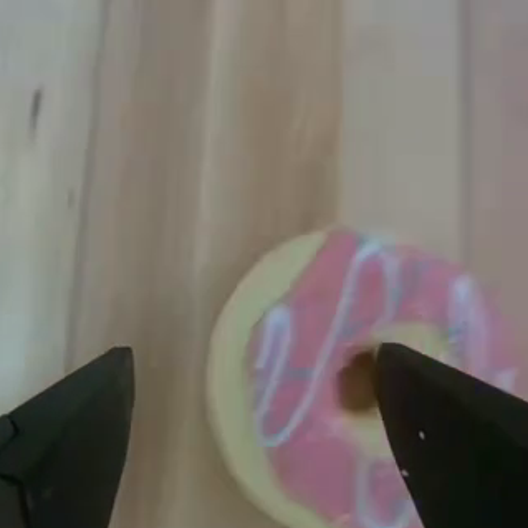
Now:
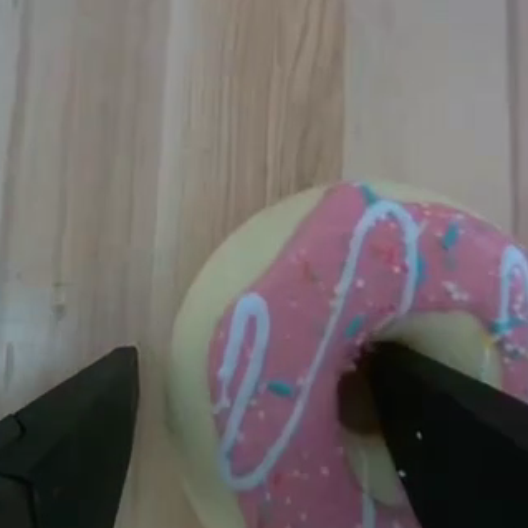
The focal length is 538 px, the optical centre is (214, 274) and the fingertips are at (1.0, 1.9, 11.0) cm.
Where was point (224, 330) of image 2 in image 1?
[259, 332]
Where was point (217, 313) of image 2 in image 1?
[251, 317]
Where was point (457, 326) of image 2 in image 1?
[422, 334]
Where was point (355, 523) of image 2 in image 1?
[351, 473]
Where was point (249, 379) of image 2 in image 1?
[277, 368]
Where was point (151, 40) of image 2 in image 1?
[194, 109]
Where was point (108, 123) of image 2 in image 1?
[160, 171]
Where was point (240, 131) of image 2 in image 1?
[260, 181]
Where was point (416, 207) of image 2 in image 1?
[393, 249]
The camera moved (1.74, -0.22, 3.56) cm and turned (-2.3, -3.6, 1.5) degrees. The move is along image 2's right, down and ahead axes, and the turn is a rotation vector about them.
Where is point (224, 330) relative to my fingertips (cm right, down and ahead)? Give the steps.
Same point in image 1: (259, 332)
Lens distortion: small
Without the rotation = (259, 332) rotated by (2.3, 3.6, -1.5) degrees = (294, 309)
Shift in x = 294 - 224 = 70 px
Pixels from centre = 294 - 214 = 80 px
Depth = (focal length * move right - pixels from centre * move ahead) / shift = (538 * 1.74 - 80 * 3.56) / 70 = (936.12 - 284.8) / 70 = 651.32 / 70 = 9.3 cm
Right of the camera = (x - centre x) * depth / focal length = (224 - 214) * 9.3 / 538 = 0.2 cm
Down from the camera = (y - centre y) * depth / focal length = (330 - 274) * 9.3 / 538 = 1.0 cm
From the fingertips = (right, down, depth) - fingertips = (0.2, 1.0, 9.3) - (1.0, 1.9, 11.0) = (-0.8, -0.9, -1.7) cm
Between the fingers? maybe
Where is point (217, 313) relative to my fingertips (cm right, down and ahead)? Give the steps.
Same point in image 1: (251, 317)
Lens distortion: small
Without the rotation = (251, 317) rotated by (2.3, 3.6, -1.5) degrees = (286, 294)
Shift in x = 286 - 217 = 69 px
Pixels from centre = 286 - 214 = 72 px
Depth = (focal length * move right - pixels from centre * move ahead) / shift = (538 * 1.74 - 72 * 3.56) / 69 = (936.12 - 256.32) / 69 = 679.8 / 69 = 9.9 cm
Right of the camera = (x - centre x) * depth / focal length = (217 - 214) * 9.9 / 538 = 0.1 cm
Down from the camera = (y - centre y) * depth / focal length = (313 - 274) * 9.9 / 538 = 0.7 cm
From the fingertips = (right, down, depth) - fingertips = (0.1, 0.7, 9.9) - (1.0, 1.9, 11.0) = (-0.9, -1.2, -1.1) cm
Between the fingers? maybe
